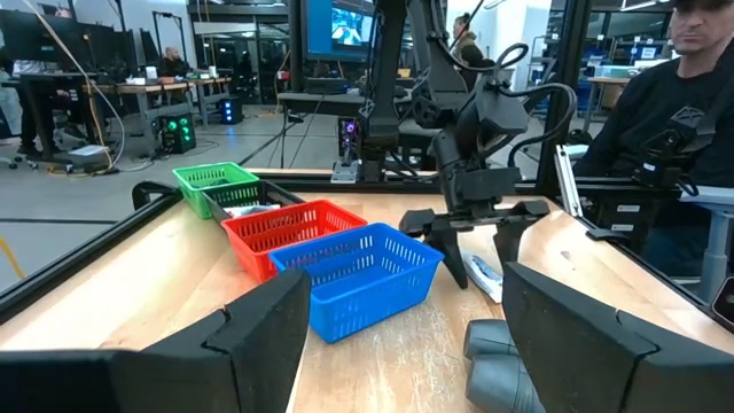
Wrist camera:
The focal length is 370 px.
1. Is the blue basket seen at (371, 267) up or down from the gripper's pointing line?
down
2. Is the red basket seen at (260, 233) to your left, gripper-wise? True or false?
true
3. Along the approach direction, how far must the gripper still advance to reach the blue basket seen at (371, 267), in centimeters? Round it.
31 centimeters
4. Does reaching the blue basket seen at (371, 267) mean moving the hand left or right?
left
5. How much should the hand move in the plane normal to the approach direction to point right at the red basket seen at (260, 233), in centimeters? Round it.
left: 15 centimeters, then down: 14 centimeters
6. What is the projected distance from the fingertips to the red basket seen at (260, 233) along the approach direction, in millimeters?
349 millimeters
